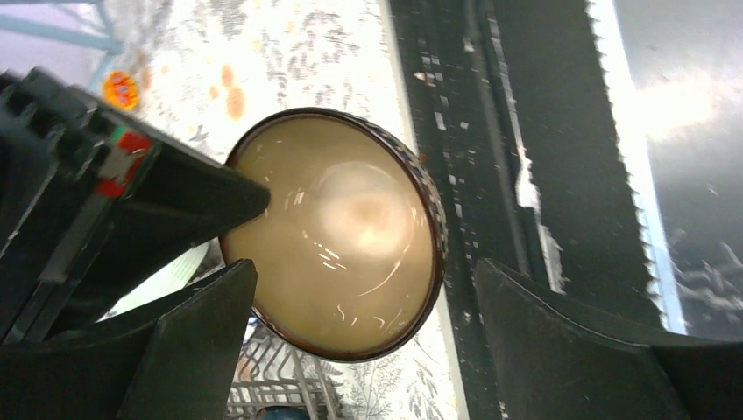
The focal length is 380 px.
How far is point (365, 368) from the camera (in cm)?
38.8
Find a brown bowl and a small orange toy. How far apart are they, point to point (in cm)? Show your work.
Brown bowl: pixel (344, 242), depth ≈ 19.1 cm
Small orange toy: pixel (119, 87), depth ≈ 62.6 cm
Gap in the image plane ≈ 47.1 cm
Depth gap = 62.6 − 19.1 = 43.5 cm
Distance = √(gap in the image plane² + depth gap²) = √(47.1² + 43.5²) = 64.1 cm
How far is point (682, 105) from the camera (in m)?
0.212
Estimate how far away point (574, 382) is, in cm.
7.7
